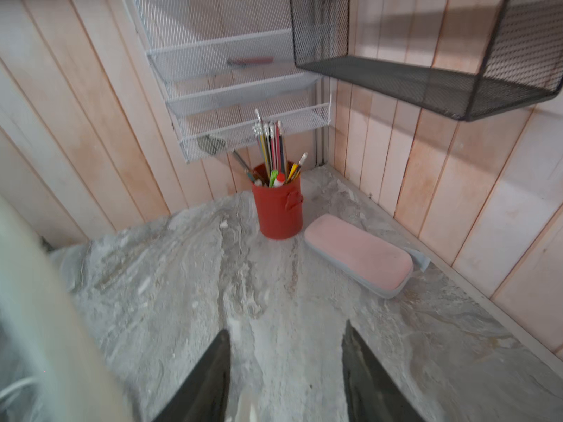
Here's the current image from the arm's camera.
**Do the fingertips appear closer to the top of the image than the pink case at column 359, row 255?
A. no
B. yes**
A

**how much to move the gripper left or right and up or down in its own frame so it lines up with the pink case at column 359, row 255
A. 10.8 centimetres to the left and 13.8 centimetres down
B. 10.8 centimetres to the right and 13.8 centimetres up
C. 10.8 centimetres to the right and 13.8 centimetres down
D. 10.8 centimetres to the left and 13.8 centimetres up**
C

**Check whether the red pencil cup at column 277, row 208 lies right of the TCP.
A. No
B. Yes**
A

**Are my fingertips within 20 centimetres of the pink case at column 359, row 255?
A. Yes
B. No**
B

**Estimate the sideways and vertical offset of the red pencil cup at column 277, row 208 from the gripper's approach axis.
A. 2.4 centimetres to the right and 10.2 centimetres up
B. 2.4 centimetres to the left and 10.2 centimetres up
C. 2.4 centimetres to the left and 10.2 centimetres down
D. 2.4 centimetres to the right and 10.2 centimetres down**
C

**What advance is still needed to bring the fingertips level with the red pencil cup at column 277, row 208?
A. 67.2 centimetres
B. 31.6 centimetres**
B

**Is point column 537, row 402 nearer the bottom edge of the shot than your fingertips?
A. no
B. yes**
B

